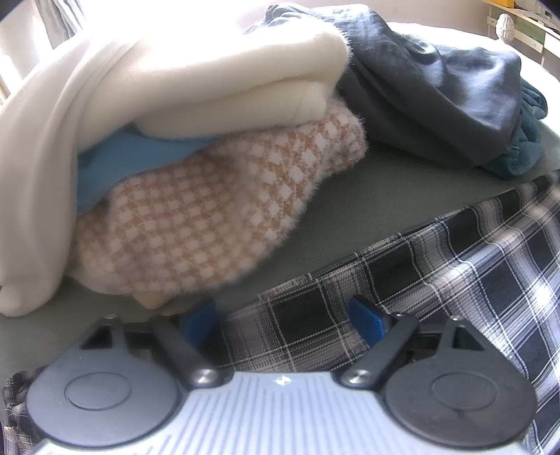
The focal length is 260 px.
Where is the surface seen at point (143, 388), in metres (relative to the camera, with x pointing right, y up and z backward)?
(-0.035, -0.038, -0.053)

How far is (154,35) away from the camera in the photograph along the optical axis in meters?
0.119

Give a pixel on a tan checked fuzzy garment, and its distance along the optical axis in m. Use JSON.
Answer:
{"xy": [216, 214], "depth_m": 0.176}

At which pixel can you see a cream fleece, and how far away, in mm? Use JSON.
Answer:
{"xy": [181, 91], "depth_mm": 117}

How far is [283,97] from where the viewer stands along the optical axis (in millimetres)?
134

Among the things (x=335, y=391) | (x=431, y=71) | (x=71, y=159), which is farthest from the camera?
(x=431, y=71)

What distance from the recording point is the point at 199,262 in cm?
16.2

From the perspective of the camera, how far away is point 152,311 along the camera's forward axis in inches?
6.95

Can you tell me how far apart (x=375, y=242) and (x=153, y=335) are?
0.143m

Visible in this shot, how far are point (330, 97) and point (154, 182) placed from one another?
13.0 centimetres

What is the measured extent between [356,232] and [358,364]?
0.391 feet

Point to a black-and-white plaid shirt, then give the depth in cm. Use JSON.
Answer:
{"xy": [438, 279], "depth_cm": 13.9}

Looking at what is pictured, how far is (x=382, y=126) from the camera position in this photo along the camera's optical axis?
0.173 meters

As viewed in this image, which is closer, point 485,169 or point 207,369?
point 207,369

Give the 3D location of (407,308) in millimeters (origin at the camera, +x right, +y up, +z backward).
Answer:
(74, -39, -134)

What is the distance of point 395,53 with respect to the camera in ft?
0.457

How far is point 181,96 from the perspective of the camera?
0.394 feet

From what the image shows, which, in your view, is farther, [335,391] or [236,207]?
[236,207]

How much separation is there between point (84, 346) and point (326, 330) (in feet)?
0.393

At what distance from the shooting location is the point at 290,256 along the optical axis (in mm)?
175
